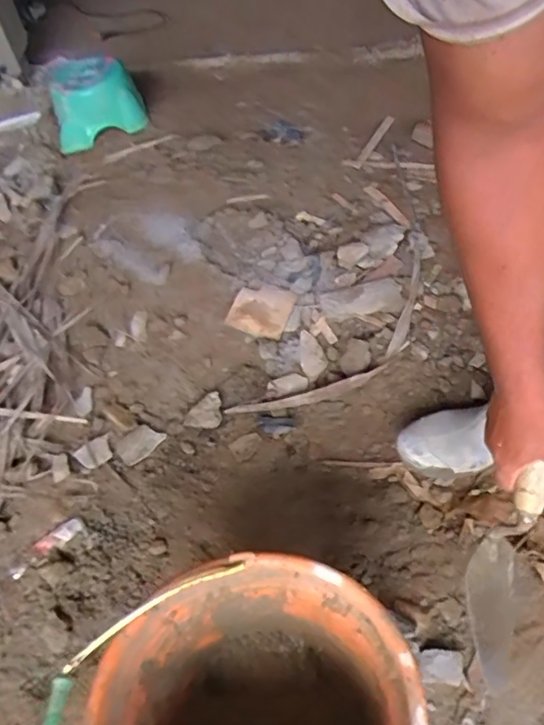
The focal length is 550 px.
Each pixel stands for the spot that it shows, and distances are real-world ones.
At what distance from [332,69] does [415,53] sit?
0.757 ft

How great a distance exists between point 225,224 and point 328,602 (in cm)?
78.5

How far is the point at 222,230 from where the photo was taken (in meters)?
1.19

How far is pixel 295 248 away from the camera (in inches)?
43.05

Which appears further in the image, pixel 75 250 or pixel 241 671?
pixel 75 250

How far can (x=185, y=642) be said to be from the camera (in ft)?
2.10

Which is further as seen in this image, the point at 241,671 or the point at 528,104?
the point at 241,671

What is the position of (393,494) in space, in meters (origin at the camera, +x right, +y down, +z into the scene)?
(0.180, 0.196, 0.820)

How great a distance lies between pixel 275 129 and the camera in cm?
138.2

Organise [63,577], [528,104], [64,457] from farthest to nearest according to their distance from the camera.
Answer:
[64,457]
[63,577]
[528,104]

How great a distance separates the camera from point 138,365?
1.00 metres

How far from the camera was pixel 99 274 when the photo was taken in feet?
3.64

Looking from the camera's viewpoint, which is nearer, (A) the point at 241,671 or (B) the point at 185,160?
(A) the point at 241,671

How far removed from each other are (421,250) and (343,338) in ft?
0.82

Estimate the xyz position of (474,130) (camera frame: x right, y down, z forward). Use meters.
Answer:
(0.142, -0.163, 0.387)

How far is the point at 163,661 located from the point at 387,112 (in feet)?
4.21

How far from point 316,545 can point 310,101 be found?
3.735ft

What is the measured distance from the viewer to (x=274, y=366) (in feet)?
3.16

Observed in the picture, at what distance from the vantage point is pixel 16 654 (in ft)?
2.45

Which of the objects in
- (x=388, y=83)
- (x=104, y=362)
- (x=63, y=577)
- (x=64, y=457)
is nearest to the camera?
(x=63, y=577)

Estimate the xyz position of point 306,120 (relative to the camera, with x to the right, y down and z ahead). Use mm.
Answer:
(87, -613, 1402)

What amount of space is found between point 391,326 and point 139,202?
61.7 centimetres

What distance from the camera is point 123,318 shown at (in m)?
1.02
